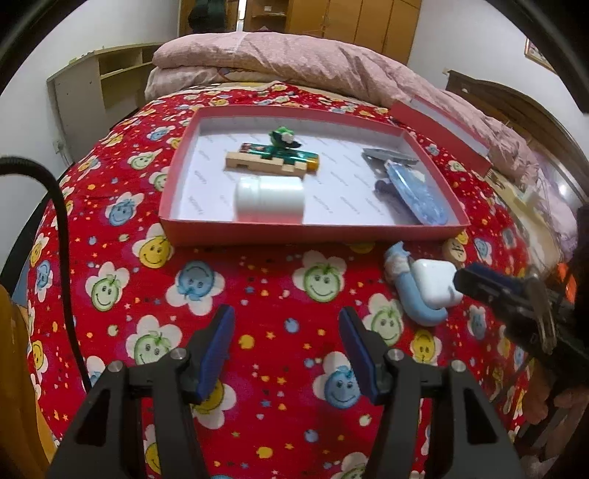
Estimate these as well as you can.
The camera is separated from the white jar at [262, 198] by 13.4 cm.
